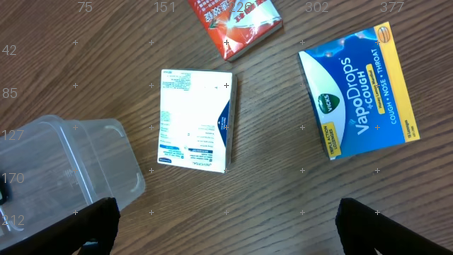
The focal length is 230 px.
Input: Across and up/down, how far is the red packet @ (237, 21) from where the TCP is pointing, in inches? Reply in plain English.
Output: 0.5 inches right and 2.8 inches up, roughly.
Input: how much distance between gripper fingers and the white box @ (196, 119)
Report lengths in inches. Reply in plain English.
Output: Around 6.4 inches to the white box @ (196, 119).
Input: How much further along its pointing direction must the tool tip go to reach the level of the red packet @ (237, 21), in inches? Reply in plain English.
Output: 7.3 inches forward.
